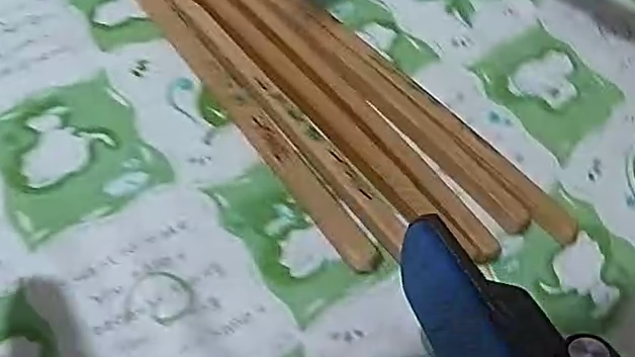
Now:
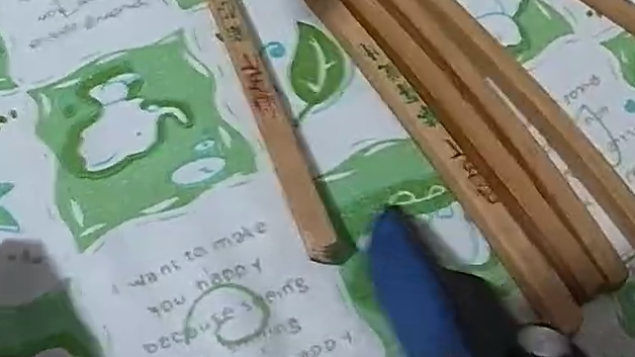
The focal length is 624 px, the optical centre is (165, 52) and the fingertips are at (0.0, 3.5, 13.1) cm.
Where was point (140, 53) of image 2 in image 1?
[69, 89]
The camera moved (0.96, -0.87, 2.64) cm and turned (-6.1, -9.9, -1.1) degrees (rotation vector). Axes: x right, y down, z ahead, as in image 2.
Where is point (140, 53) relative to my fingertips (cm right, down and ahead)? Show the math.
Match in image 1: (69, 89)
Lens distortion: small
Without the rotation = (69, 89) rotated by (6.1, 9.9, 1.1) degrees = (178, 21)
Disparity in x = 178 - 140 = 38 px
Pixels from centre = 178 - 165 = 13 px
Depth = (focal length * move right - pixels from centre * move ahead) / disparity = (624 * 0.96 - 13 * 2.64) / 38 = (599.04 - 34.32) / 38 = 564.72 / 38 = 14.9 cm
Right of the camera = (x - centre x) * depth / focal length = (140 - 165) * 14.9 / 624 = -0.6 cm
Down from the camera = (y - centre y) * depth / focal length = (53 - 52) * 14.9 / 624 = 0.0 cm
From the fingertips = (right, down, depth) - fingertips = (-0.6, 0.0, 14.9) - (0.0, 3.5, 13.1) = (-0.6, -3.5, 1.8) cm
Would closing now pinch that exact spot? no
